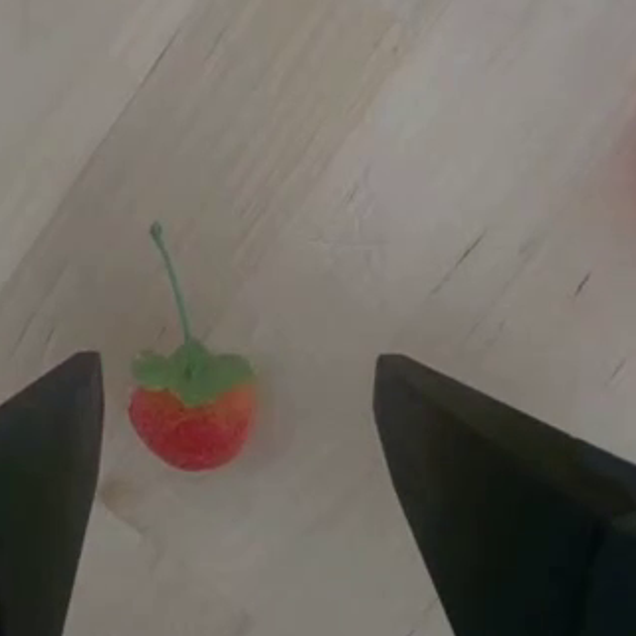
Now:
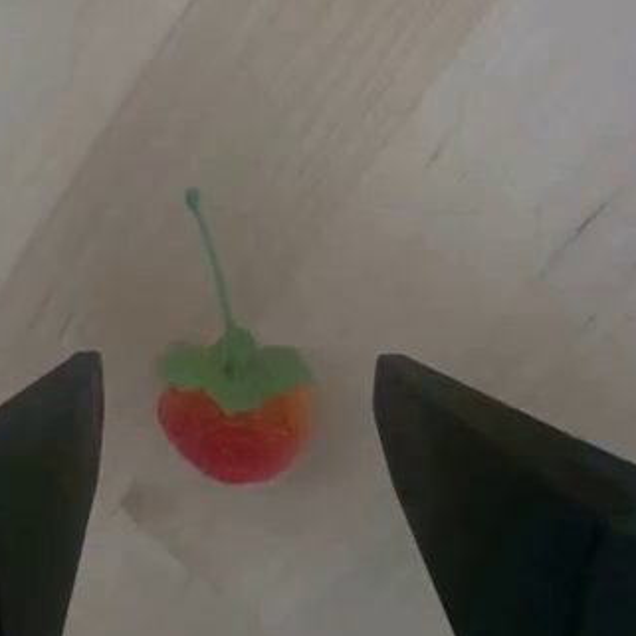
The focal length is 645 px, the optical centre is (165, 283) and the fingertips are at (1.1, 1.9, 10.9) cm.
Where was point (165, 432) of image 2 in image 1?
[134, 427]
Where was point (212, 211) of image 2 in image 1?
[172, 240]
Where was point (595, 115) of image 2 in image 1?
[470, 168]
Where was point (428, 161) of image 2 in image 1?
[345, 202]
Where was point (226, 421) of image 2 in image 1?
[186, 415]
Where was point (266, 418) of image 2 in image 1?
[219, 412]
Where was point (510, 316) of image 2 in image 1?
[412, 324]
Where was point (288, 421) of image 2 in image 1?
[237, 414]
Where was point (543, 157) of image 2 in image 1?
[433, 200]
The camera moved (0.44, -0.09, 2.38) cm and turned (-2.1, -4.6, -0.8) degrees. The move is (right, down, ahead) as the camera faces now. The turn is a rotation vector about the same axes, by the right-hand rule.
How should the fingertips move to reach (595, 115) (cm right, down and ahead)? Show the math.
Match in image 1: (470, 168)
Lens distortion: small
Corrected for the turn = (470, 168) rotated by (2.1, 4.6, 0.8) degrees = (540, 143)
Parallax in x = 540 − 595 = -55 px
Pixels from centre = 540 − 165 = 375 px
Depth = (focal length × move right − pixels from centre × move ahead) / parallax = (645 × 0.44 − 375 × 2.38) / (-55) = (283.8 − 892.5) / (-55) = -608.7 / (-55) = 11.1 cm
Right of the camera = (x − centre x) × depth / focal length = (595 − 165) × 11.1 / 645 = 7.4 cm
Down from the camera = (y − centre y) × depth / focal length = (115 − 283) × 11.1 / 645 = -2.9 cm
Offset = (right, down, depth) − fingertips = (7.4, -2.9, 11.1) − (1.1, 1.9, 10.9) = (6.3, -4.8, 0.2) cm
If I closed now, would that point be between the fingertips? no
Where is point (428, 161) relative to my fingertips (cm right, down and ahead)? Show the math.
Match in image 1: (345, 202)
Lens distortion: small
Corrected for the turn = (345, 202) rotated by (2.1, 4.6, 0.8) degrees = (405, 178)
Parallax in x = 405 − 428 = -23 px
Pixels from centre = 405 − 165 = 240 px
Depth = (focal length × move right − pixels from centre × move ahead) / parallax = (645 × 0.44 − 240 × 2.38) / (-23) = (283.8 − 571.2) / (-23) = -287.4 / (-23) = 12.5 cm
Right of the camera = (x − centre x) × depth / focal length = (428 − 165) × 12.5 / 645 = 5.1 cm
Down from the camera = (y − centre y) × depth / focal length = (161 − 283) × 12.5 / 645 = -2.4 cm
Offset = (right, down, depth) − fingertips = (5.1, -2.4, 12.5) − (1.1, 1.9, 10.9) = (4.0, -4.3, 1.6) cm
If I closed now, would that point be between the fingertips? no
